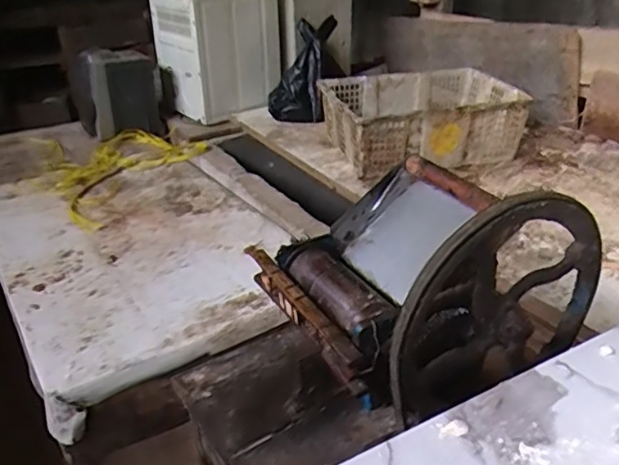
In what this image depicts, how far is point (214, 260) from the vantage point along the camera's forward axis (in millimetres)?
1152

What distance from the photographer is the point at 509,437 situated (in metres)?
0.43

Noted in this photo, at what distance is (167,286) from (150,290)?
0.03 metres

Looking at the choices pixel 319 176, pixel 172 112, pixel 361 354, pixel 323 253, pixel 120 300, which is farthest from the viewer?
pixel 172 112

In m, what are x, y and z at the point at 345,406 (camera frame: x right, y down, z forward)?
(0.048, 0.229, 0.758)

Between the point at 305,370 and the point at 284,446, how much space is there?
9.7 centimetres

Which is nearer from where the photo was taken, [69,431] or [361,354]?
[361,354]

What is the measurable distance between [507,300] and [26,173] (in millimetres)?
1415

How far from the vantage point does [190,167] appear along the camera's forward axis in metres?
1.61

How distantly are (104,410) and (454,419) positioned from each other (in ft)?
1.97

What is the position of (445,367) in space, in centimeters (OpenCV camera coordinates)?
(13.0, 12.9, 55.2)

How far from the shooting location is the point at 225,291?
3.438 ft

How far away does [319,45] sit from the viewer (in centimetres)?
185.0

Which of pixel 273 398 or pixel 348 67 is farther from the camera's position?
pixel 348 67

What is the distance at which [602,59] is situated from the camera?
162.2 cm

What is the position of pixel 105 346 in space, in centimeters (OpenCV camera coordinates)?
(-32.6, 18.2, 91.9)

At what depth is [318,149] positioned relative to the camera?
5.418 ft

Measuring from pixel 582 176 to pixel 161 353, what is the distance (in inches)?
42.27

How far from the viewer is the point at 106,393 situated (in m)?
0.86

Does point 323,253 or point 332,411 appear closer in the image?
point 323,253

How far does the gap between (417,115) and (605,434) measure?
1.04 meters

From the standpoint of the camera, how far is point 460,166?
4.801 feet

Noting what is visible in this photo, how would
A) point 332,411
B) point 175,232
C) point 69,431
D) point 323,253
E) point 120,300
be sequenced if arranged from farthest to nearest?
1. point 175,232
2. point 120,300
3. point 69,431
4. point 332,411
5. point 323,253
